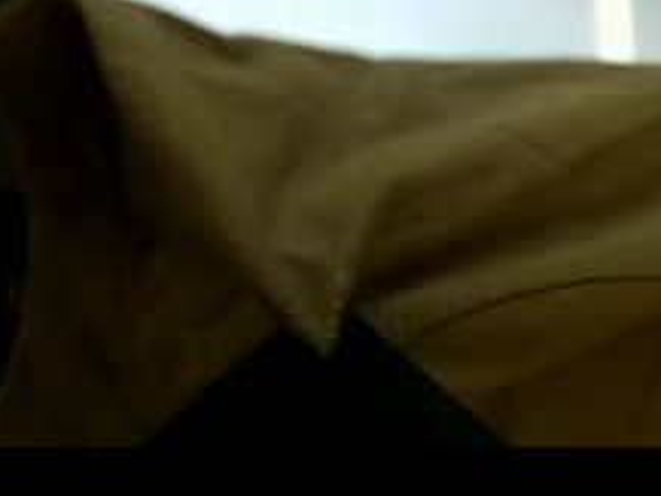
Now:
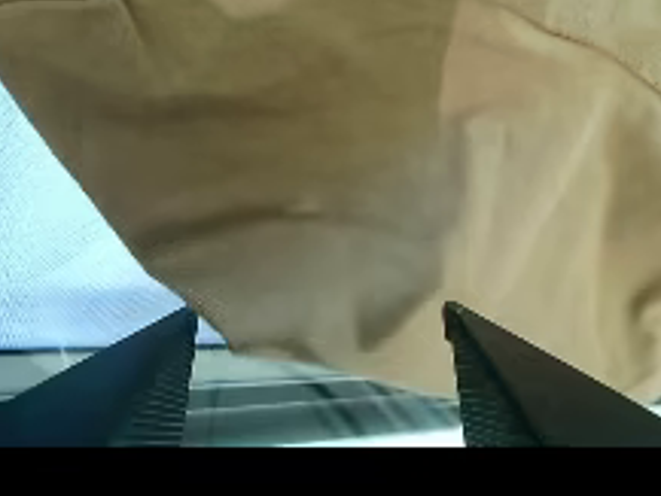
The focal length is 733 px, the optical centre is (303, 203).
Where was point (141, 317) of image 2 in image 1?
out of view
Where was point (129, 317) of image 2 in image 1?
out of view
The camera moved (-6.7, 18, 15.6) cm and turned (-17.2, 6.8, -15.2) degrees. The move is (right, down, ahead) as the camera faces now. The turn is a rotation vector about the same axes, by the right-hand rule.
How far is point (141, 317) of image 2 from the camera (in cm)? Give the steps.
In image 1: out of view, so can't triangulate
Depth ≈ 17.1 cm
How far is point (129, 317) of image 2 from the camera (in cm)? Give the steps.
In image 1: out of view, so can't triangulate
Depth ≈ 17.0 cm
